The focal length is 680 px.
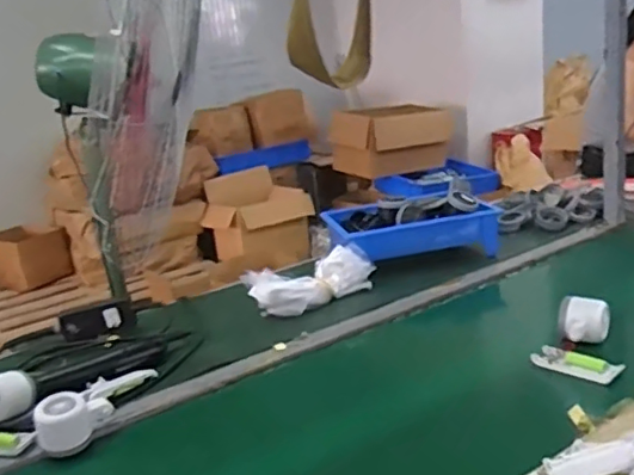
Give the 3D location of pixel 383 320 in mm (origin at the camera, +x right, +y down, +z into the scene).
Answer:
(104, 129, 1052)

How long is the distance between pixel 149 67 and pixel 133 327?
1.728 ft

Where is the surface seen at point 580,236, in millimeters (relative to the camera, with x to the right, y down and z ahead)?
(515, -1, 1324)

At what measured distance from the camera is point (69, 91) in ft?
4.686

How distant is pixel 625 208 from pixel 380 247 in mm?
542

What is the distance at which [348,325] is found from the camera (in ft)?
3.456

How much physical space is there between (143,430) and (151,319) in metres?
0.307

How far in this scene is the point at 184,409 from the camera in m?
0.874

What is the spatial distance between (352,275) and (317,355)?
0.225 meters

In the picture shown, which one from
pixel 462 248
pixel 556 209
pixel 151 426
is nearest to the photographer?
pixel 151 426

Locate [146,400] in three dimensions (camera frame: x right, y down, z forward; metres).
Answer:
(-0.223, 0.213, 0.890)

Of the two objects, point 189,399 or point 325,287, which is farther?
point 325,287

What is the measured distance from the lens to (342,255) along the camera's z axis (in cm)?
116.1

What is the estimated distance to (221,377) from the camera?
93.5 centimetres

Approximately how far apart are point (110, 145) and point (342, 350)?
719 millimetres

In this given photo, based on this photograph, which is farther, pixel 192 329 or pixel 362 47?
pixel 192 329

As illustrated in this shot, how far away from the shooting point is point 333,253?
3.800ft

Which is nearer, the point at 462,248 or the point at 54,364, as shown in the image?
the point at 54,364

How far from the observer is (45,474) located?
0.786 meters

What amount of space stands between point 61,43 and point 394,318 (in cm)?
86.2

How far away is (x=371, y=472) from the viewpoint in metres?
0.761

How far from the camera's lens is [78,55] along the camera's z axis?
1388mm

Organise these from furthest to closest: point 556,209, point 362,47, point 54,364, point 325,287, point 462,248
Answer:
1. point 556,209
2. point 462,248
3. point 325,287
4. point 54,364
5. point 362,47
